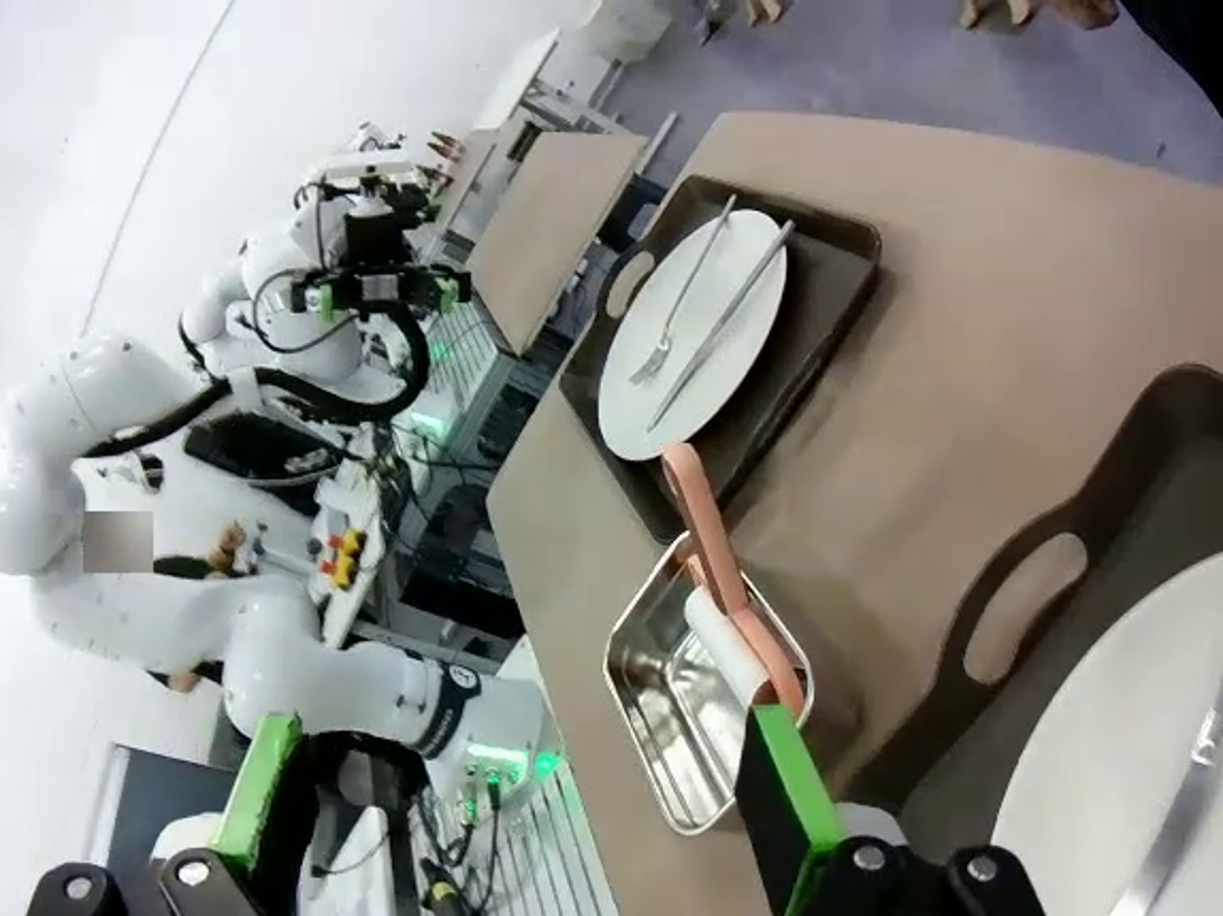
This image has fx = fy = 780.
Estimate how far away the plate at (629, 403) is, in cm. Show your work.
Actual span ≈ 25.9 cm
Edge pixels: (618, 454), (764, 216)
Span in pixels = sqrt((764 - 618)^2 + (454 - 216)^2) = 279 px
Distance from the camera = focal length * actual span / span in pixels = 780 * 25.9 / 279 = 72.4 cm
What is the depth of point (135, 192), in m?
3.752
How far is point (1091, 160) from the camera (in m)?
0.359
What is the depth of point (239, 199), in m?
3.962
